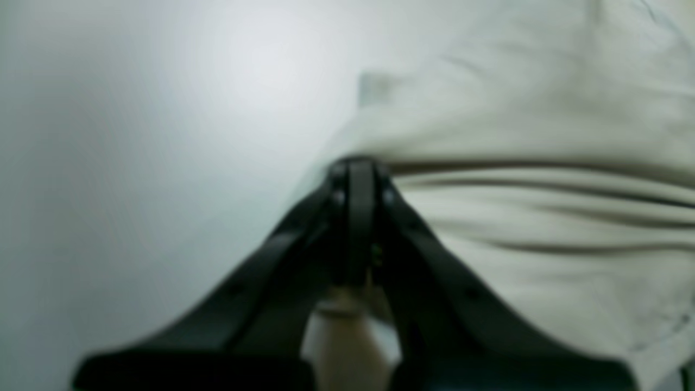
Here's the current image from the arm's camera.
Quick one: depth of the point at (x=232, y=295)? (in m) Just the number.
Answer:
0.062
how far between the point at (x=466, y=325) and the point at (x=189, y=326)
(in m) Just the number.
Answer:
0.052
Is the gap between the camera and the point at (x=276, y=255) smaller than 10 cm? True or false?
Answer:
True
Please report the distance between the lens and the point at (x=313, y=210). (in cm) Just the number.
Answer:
9.2
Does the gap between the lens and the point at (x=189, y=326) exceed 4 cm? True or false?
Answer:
True
